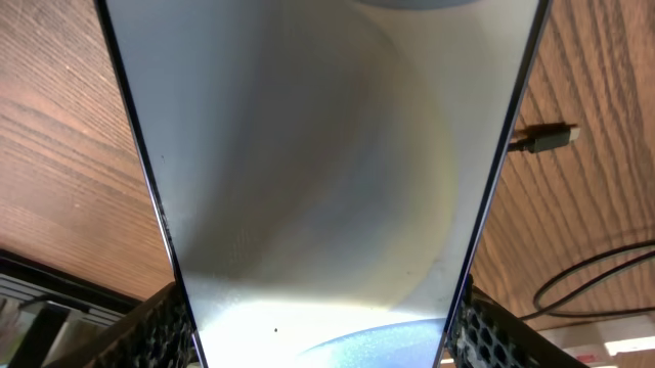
The arm brings its fingertips to the phone by translating the gripper 0.0 cm to the left, 5.7 cm up and 0.8 cm back.
